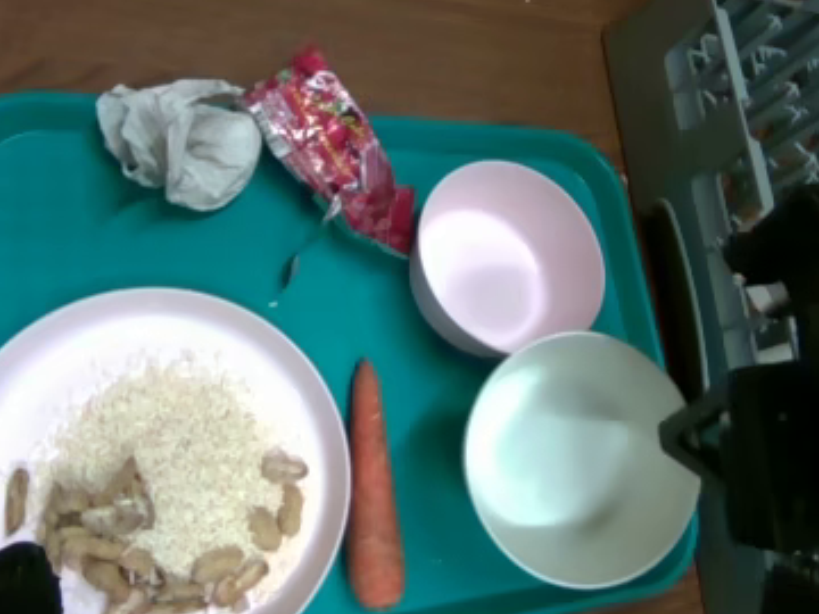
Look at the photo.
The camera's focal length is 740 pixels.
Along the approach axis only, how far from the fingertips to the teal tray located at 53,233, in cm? 29.1 cm
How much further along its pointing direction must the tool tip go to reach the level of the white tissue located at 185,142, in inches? 11.7 in
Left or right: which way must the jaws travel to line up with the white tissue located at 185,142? Left
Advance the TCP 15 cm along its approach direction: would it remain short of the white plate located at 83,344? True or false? True
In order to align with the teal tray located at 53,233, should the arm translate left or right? Left
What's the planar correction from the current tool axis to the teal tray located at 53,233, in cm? 18.6 cm left and 5.4 cm down
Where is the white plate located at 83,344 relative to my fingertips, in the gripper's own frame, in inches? 6.3 in left, 3.7 in down and 9.7 in forward
